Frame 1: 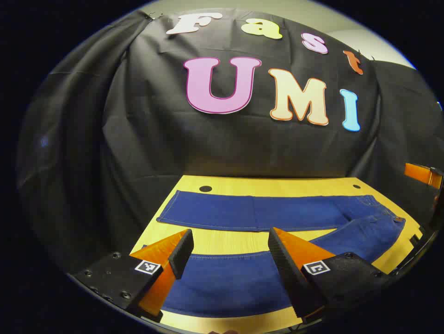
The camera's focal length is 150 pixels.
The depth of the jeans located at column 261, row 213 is 42 centimeters.
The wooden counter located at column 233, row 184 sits 62 centimeters from the camera.
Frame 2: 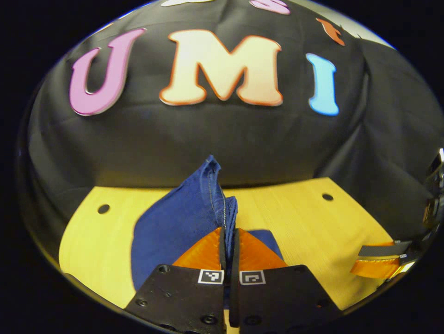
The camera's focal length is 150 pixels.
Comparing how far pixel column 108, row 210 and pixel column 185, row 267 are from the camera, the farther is pixel column 108, row 210.
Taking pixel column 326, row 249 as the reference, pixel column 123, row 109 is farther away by 7 centimeters.
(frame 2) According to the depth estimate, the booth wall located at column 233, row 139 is 42 centimeters from the camera.
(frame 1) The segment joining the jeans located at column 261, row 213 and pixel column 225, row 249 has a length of 18 centimeters.
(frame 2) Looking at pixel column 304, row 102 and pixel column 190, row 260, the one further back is pixel column 304, row 102.
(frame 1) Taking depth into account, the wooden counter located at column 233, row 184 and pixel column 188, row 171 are 24 centimeters apart.
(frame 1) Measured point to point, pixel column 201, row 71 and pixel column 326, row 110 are 60 centimeters apart.
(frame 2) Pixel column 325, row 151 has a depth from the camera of 51 centimeters.
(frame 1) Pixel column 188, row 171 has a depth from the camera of 71 centimeters.
